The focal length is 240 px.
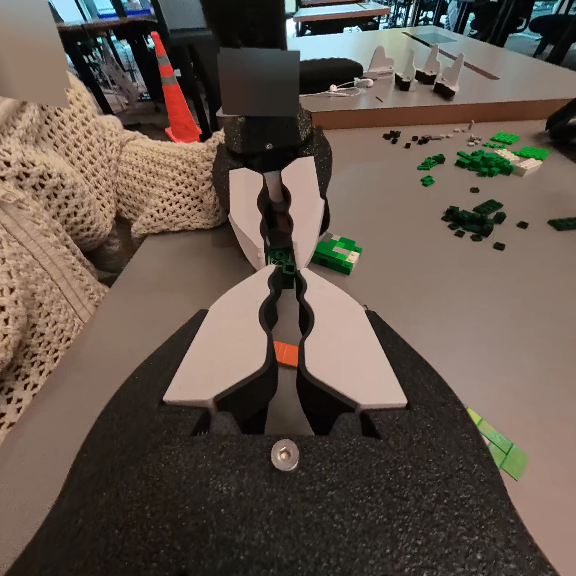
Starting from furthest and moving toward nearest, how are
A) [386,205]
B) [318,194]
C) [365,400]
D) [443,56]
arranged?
[443,56]
[386,205]
[318,194]
[365,400]

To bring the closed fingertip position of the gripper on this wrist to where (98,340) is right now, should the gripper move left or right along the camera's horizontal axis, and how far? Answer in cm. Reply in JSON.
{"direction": "left", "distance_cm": 16.4}

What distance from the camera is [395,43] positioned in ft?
2.947

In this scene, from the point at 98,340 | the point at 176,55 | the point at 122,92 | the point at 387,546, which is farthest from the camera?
the point at 122,92

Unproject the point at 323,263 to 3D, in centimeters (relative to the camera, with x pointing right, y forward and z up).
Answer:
(3.6, 24.5, 2.5)

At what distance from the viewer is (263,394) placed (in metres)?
0.072

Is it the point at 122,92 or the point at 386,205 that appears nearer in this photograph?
the point at 386,205

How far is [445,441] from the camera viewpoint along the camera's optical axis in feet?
0.183

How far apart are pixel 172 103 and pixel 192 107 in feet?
3.351

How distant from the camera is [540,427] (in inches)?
5.90

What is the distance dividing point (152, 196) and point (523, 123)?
63.1 centimetres

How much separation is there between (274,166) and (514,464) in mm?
246

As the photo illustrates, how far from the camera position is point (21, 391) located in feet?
0.589

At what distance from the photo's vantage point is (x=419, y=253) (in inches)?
9.86

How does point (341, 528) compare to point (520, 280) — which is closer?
point (341, 528)

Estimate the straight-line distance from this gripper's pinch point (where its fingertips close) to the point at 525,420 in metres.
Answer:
0.177

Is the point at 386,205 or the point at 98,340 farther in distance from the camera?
the point at 386,205

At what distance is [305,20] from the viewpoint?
1935mm

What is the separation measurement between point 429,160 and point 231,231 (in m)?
0.318

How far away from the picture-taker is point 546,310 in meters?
0.200

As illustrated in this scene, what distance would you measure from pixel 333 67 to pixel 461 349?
2.066 feet

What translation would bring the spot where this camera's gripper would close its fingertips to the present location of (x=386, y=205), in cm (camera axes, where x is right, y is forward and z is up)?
(12.5, 16.4, 9.6)

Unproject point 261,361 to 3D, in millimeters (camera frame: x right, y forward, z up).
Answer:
(-8, 74, -23)

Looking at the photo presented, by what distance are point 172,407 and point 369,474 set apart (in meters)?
0.048

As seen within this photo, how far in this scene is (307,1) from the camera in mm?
2604

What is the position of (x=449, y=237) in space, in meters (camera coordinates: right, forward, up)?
(0.176, 0.263, 0.055)

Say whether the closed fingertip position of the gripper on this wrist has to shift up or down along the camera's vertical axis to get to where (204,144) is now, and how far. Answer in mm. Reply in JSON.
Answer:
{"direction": "up", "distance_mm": 151}
